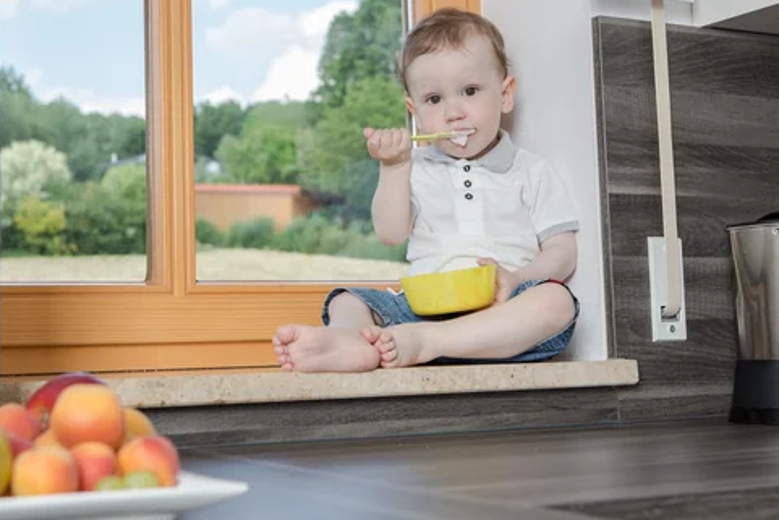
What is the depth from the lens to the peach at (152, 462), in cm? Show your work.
Edges: (116, 461), (180, 461)
True size across the view ≈ 3.7 cm
Apparent size = 180 - 116 = 64 px
Focal length ≈ 1230 px
Distance from the camera = focal length * true size / apparent size = 1230 * 3.7 / 64 = 71.1 cm
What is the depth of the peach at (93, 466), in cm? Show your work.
Edges: (92, 441), (92, 490)
True size across the view ≈ 2.8 cm
Apparent size = 490 - 441 = 49 px
Distance from the camera = focal length * true size / apparent size = 1230 * 2.8 / 49 = 70.3 cm
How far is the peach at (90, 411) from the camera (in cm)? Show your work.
Edges: (50, 415), (124, 416)
True size across the view ≈ 4.5 cm
Apparent size = sqrt((124 - 50)^2 + (416 - 415)^2) = 74 px
Distance from the camera = focal length * true size / apparent size = 1230 * 4.5 / 74 = 74.8 cm
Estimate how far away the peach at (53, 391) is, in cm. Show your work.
Edges: (33, 413), (88, 374)
True size across the view ≈ 4.6 cm
Apparent size = sqrt((88 - 33)^2 + (413 - 374)^2) = 67 px
Distance from the camera = focal length * true size / apparent size = 1230 * 4.6 / 67 = 84.4 cm
